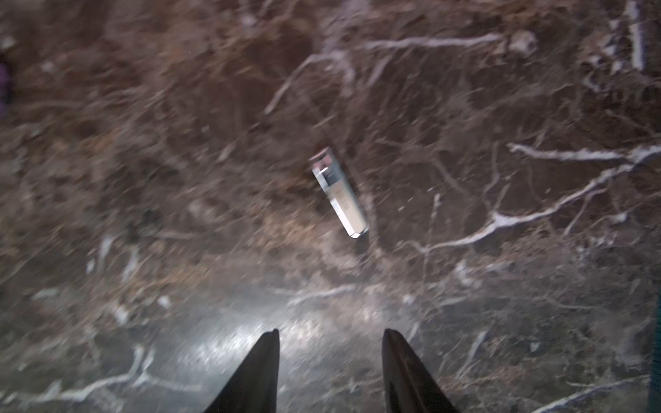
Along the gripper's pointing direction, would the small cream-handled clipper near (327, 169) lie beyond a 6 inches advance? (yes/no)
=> no
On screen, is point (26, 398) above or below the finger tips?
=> below
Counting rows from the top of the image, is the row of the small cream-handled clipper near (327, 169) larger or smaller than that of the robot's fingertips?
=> smaller
